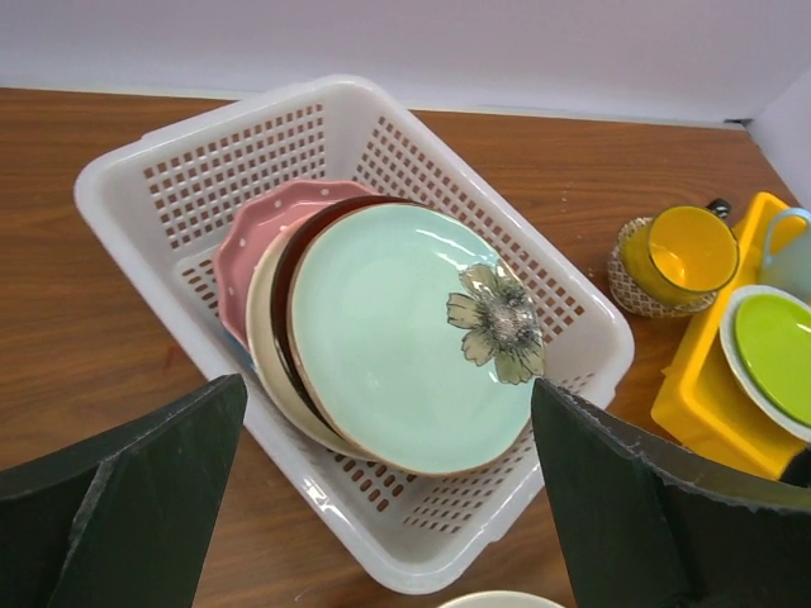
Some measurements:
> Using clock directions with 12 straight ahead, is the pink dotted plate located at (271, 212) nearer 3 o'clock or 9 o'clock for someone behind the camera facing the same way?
9 o'clock
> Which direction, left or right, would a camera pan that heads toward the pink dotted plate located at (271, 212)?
left
